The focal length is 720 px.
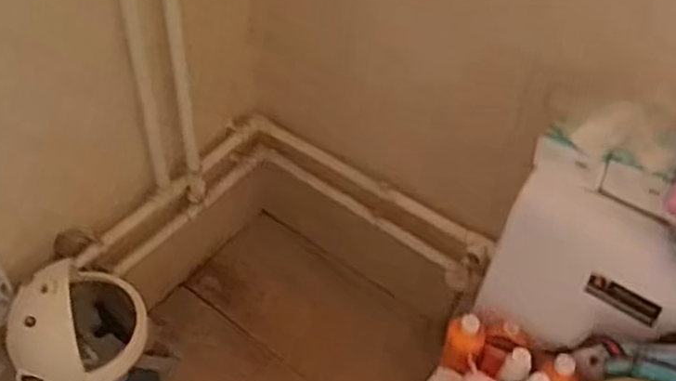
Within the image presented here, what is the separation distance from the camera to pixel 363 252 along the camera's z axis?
1.774 m

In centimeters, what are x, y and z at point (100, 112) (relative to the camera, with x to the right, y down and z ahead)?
(-41.6, -13.6, 123.6)

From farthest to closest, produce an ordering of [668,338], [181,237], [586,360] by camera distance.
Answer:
[181,237] → [586,360] → [668,338]

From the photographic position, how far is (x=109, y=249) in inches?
53.11

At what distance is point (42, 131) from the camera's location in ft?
3.875

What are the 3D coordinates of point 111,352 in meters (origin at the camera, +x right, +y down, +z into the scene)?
(-0.380, 0.273, 1.181)

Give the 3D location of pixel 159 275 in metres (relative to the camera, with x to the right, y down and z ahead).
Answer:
(-0.419, 0.199, 1.654)

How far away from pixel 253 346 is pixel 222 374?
0.313 feet

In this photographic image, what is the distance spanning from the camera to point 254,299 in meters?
1.745

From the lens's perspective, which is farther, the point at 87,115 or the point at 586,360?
the point at 87,115

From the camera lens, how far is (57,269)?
3.621ft

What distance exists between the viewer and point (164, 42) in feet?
3.940

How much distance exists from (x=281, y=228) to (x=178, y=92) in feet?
1.986

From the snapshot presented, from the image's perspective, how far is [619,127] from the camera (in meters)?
0.894

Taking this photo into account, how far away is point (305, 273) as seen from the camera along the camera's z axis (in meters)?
1.780

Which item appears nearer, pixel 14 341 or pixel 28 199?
pixel 14 341

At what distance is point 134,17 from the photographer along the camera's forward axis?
1143 mm

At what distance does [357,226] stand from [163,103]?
2.171 ft

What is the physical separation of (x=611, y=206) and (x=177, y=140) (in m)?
0.790

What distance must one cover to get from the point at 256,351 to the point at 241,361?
0.133 ft

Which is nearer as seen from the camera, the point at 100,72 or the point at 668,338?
the point at 668,338

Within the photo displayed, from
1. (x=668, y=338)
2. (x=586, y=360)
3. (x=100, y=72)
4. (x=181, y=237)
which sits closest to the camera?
(x=668, y=338)
